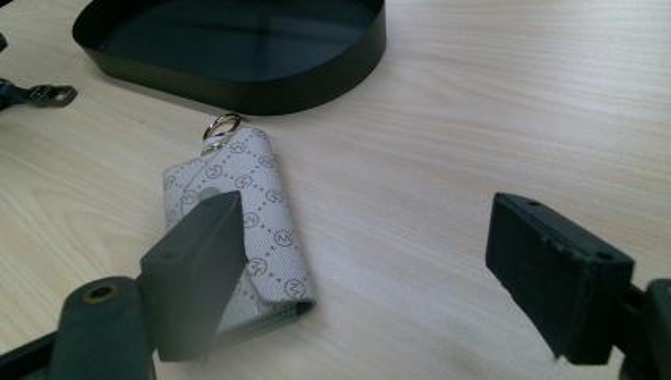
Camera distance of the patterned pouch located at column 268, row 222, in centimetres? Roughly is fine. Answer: about 15 cm
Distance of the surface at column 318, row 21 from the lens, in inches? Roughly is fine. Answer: about 11 in
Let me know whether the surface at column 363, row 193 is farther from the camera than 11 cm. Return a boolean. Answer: true
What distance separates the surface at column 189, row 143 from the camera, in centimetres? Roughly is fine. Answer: about 23 cm
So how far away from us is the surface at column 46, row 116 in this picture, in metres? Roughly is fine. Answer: about 0.28 m
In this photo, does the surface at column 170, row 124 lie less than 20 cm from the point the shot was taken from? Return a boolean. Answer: false
